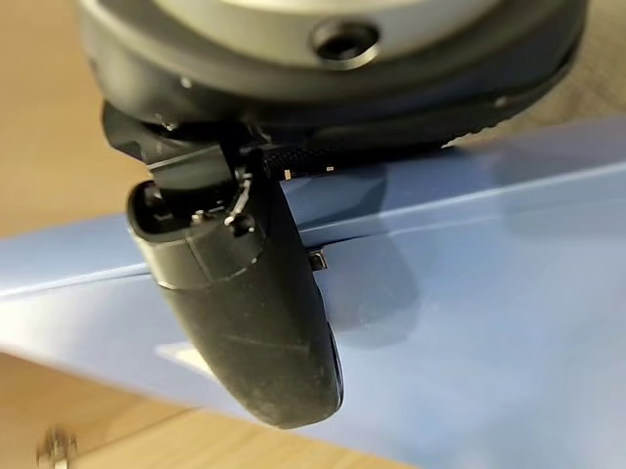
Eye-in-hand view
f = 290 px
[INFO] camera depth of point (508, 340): 13.1 centimeters
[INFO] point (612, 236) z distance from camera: 10.0 centimeters
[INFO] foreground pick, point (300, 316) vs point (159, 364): Point (300, 316)
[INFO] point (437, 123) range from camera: 5.8 centimeters
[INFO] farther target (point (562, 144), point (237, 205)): Point (562, 144)
